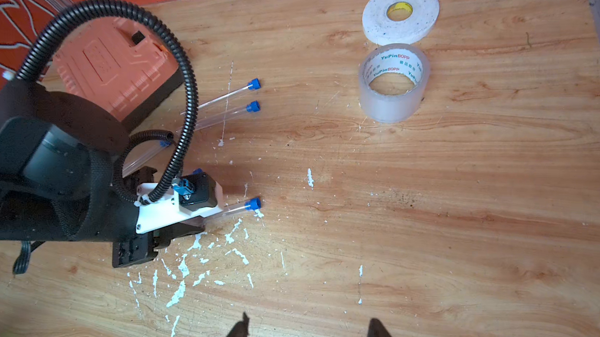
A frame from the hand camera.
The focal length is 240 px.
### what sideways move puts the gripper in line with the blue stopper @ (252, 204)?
8.5cm to the left.

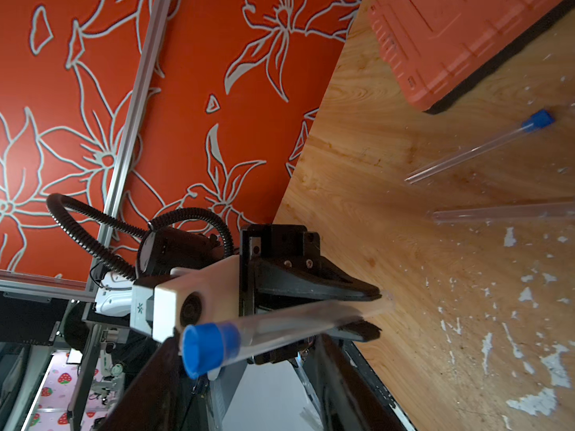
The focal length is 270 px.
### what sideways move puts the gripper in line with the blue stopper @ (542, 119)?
29.8cm to the right.

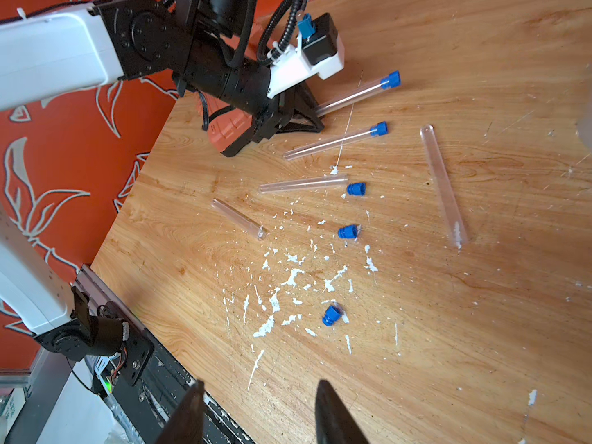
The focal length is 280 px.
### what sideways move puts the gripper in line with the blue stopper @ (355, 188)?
12.1cm to the right.

